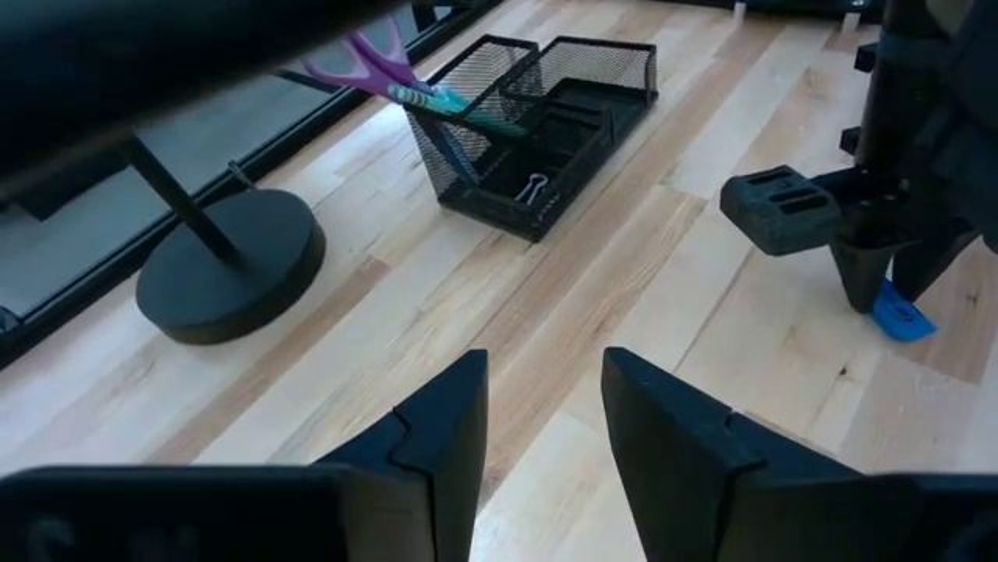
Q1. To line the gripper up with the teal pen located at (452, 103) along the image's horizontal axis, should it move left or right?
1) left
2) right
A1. 1

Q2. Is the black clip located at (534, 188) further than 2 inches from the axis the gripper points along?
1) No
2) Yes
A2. 1

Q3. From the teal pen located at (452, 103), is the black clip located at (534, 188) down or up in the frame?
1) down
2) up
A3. 1

